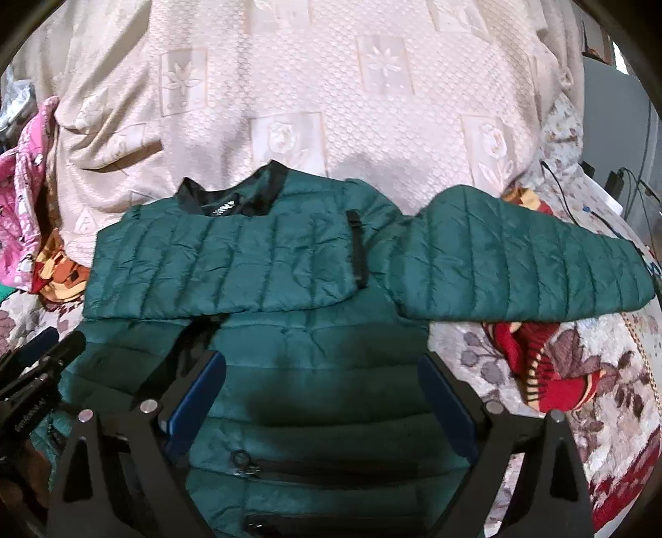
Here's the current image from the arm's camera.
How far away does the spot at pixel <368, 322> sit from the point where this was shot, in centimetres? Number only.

23

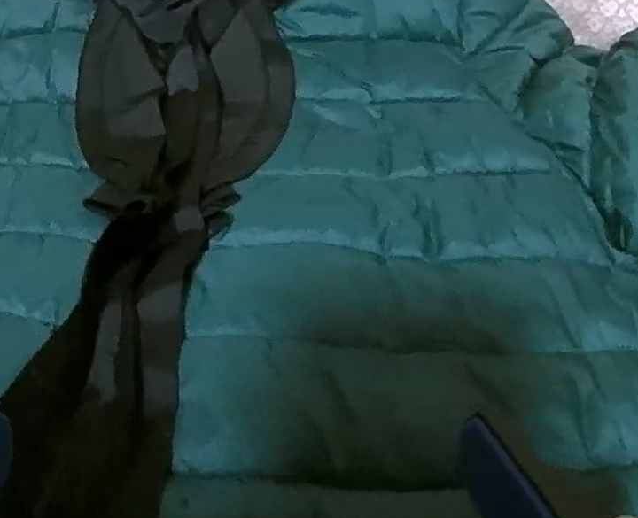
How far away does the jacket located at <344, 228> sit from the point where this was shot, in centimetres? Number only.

22

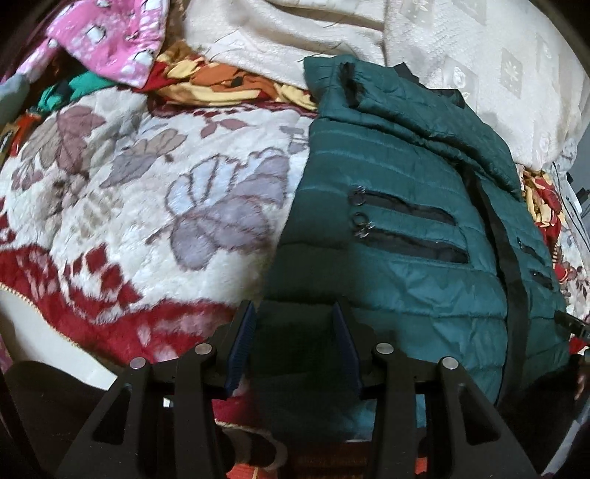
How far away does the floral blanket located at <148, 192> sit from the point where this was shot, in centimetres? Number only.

19

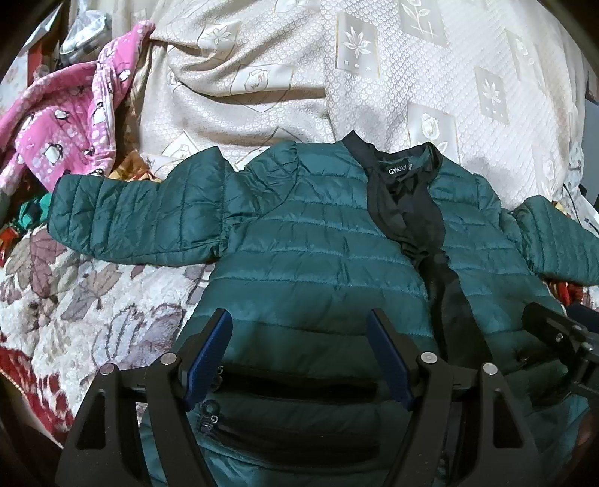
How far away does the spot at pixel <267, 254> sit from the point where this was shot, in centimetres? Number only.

23

